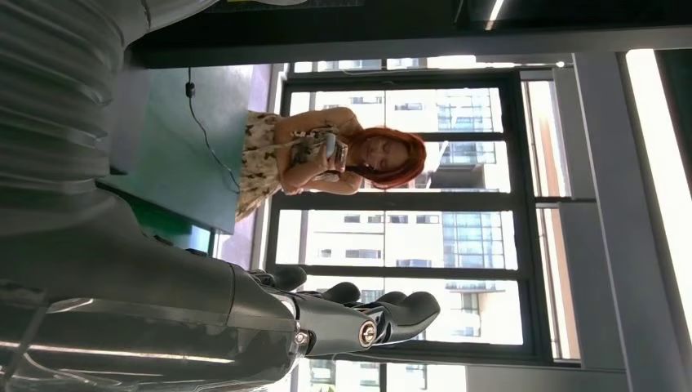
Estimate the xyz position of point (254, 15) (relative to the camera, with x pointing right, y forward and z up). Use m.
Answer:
(-0.125, 0.482, 0.255)

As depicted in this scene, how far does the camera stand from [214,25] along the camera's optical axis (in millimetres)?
487

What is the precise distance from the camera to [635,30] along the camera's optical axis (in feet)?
1.311

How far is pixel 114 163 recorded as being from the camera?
0.449 metres

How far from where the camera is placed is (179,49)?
1.599 ft

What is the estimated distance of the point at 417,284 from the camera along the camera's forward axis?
283.1cm

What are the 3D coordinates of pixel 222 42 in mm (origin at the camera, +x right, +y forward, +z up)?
(-168, 480, 218)

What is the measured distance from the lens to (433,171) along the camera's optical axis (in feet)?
10.156

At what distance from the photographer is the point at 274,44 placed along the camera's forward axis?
46.8cm

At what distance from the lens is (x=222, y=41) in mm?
480

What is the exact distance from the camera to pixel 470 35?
429mm

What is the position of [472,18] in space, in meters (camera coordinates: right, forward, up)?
(0.158, 0.433, 0.227)
